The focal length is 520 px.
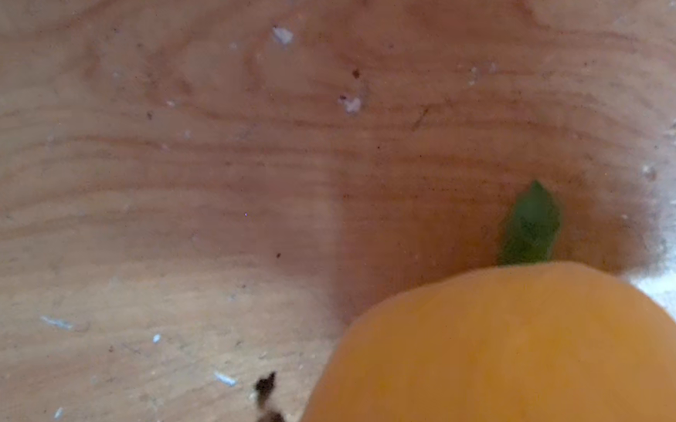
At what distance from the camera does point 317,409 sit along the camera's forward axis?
0.08 metres

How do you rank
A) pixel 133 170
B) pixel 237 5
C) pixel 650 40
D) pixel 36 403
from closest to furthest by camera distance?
pixel 650 40
pixel 237 5
pixel 133 170
pixel 36 403

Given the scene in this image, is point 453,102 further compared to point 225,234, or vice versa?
point 225,234

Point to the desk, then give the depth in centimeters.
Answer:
[72,18], 11.7 centimeters

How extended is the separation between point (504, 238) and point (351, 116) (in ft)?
0.13

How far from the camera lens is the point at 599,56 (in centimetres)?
9.1

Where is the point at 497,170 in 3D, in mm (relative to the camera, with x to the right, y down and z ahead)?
(34, -8, 106)

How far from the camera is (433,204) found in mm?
113

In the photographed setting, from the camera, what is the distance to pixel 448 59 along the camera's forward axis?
100 mm

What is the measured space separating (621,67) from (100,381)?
0.14 metres

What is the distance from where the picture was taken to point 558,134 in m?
0.10

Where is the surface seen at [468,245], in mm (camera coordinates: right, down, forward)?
(29, 7, 115)

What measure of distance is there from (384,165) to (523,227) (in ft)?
0.11

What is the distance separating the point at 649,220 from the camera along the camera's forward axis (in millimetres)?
101

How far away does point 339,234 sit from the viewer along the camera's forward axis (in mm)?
121

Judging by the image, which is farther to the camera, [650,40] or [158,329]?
[158,329]

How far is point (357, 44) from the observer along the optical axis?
104mm

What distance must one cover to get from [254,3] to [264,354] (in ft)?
0.25
